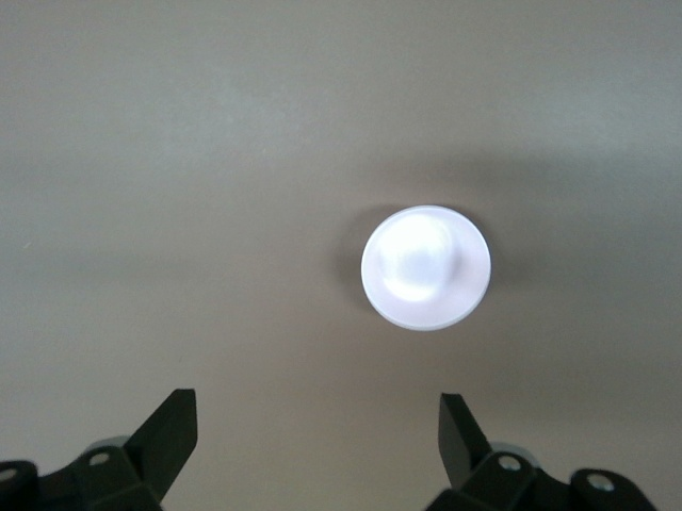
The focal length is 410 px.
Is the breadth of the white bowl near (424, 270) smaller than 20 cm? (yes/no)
Yes

